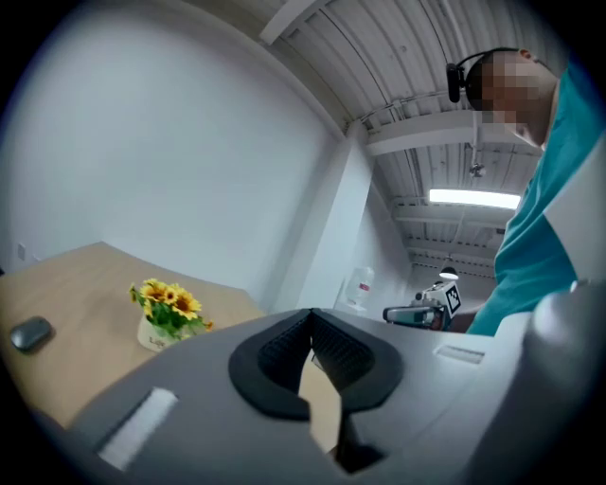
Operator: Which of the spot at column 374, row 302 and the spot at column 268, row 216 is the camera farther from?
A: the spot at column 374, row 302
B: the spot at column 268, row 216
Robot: A
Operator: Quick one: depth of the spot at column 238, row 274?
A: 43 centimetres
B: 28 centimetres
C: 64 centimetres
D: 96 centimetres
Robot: D
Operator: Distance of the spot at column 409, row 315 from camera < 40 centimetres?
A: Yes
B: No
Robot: A
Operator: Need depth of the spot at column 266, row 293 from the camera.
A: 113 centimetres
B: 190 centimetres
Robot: A
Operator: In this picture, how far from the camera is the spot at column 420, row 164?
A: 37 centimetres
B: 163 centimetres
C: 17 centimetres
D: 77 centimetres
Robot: B
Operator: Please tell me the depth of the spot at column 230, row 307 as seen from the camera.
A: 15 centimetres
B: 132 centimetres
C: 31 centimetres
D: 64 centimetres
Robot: D
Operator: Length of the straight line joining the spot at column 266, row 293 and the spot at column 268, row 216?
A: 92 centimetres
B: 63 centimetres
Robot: B
